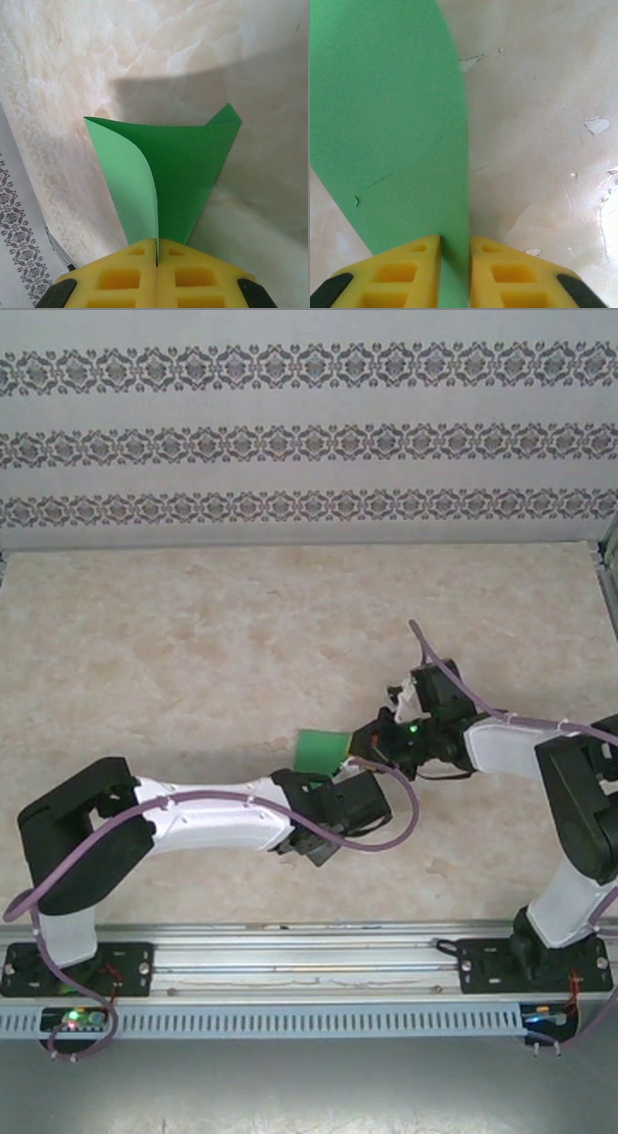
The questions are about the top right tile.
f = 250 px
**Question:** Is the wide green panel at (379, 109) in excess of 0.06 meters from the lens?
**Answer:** Yes.

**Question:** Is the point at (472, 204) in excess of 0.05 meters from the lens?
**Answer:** Yes.

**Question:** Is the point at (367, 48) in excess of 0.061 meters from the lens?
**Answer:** Yes.

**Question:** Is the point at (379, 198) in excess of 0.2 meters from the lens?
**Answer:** No.

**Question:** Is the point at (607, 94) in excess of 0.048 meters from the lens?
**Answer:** Yes.

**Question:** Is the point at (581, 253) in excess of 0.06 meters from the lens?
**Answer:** Yes.

